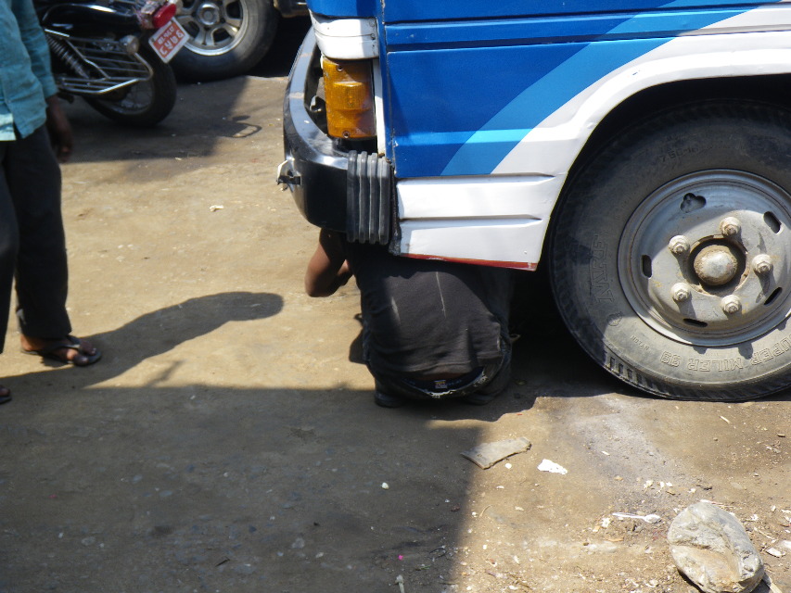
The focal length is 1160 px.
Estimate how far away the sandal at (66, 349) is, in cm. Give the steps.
Opposite edges: (21, 343), (101, 355)
Physical size ≈ 25.1 cm
Size in the image = sqrt((101 - 21)^2 + (355 - 343)^2) = 81 px
Depth = focal length * physical size / size in the image = 1160 * 25.1 / 81 = 359.5 cm
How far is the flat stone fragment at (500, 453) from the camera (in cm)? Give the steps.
Opposite edges: (471, 462), (524, 437)
Physical size ≈ 14.2 cm
Size in the image = sqrt((524 - 471)^2 + (462 - 437)^2) = 59 px
Depth = focal length * physical size / size in the image = 1160 * 14.2 / 59 = 279.2 cm
